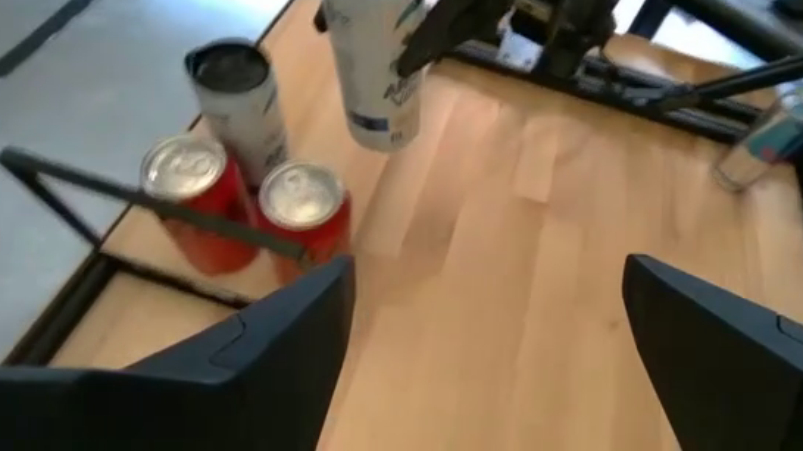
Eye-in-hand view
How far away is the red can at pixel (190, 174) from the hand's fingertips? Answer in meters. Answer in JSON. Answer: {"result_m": 0.272}
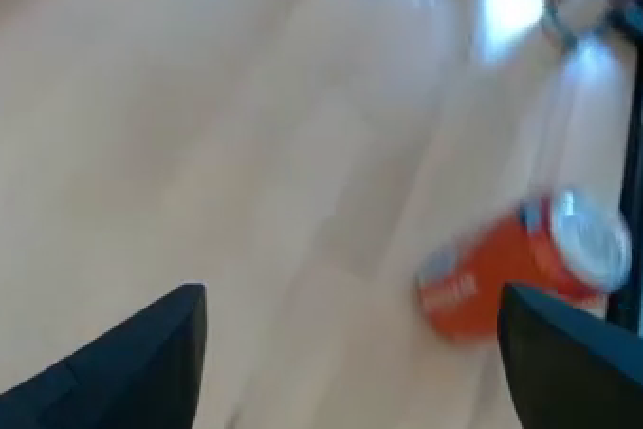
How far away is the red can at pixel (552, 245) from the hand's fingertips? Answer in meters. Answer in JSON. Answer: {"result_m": 0.236}
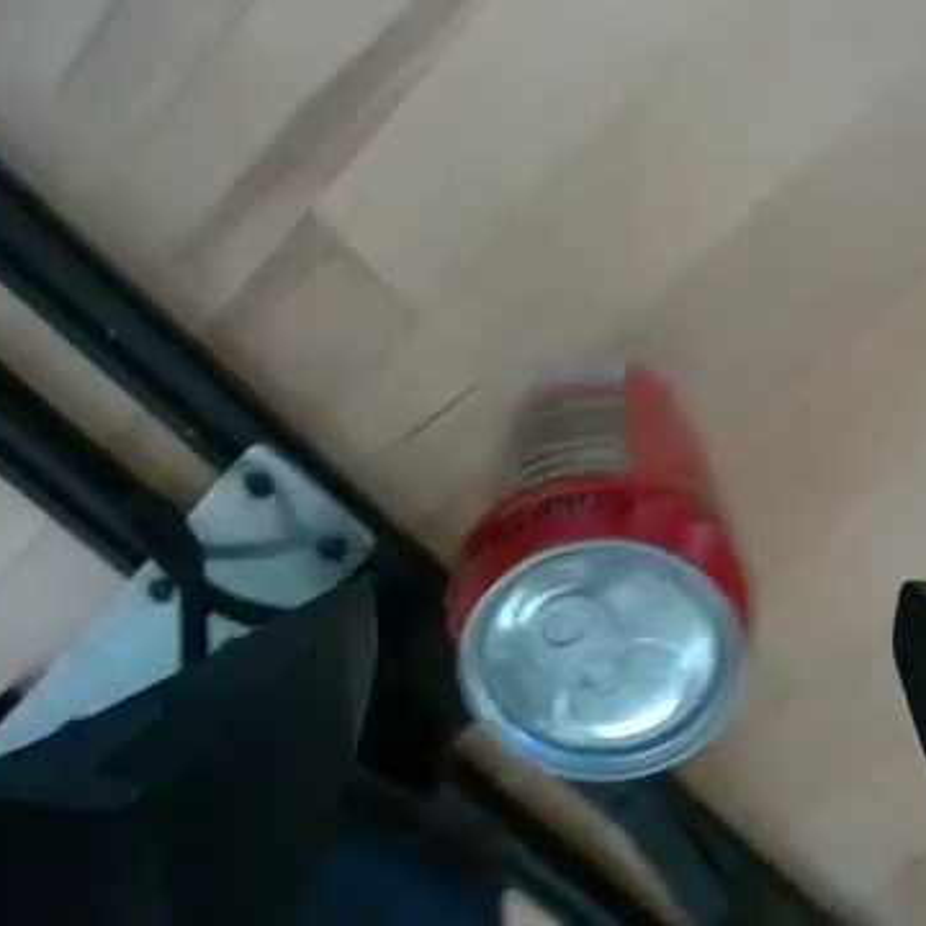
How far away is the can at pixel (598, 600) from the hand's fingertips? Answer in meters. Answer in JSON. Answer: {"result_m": 0.047}
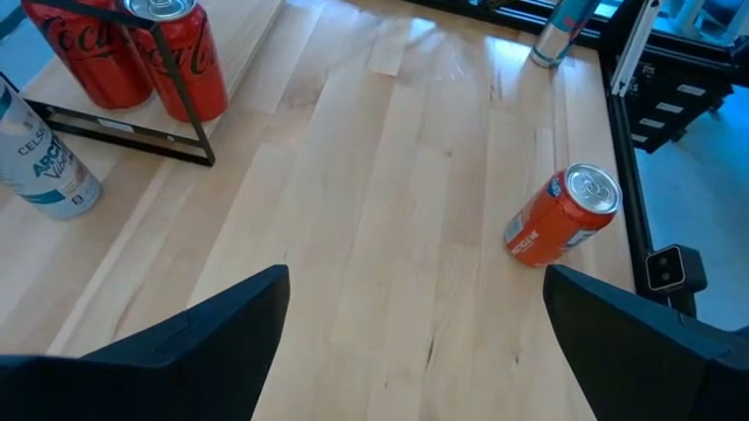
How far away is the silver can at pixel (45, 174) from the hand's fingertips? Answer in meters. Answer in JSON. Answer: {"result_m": 0.372}
